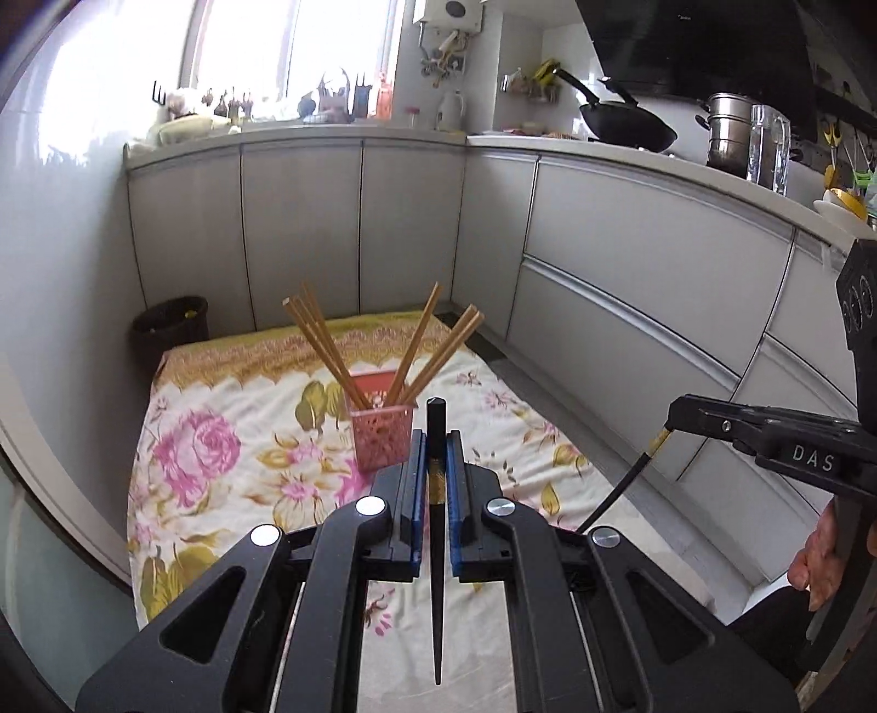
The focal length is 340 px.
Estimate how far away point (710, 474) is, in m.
0.56
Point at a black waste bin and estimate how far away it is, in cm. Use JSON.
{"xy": [159, 333], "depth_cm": 64.1}
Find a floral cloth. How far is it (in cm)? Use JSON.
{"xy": [245, 439], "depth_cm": 40.6}
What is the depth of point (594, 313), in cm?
81.8
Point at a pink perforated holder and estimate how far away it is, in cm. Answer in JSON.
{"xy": [382, 431], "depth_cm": 37.6}
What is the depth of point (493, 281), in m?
1.17
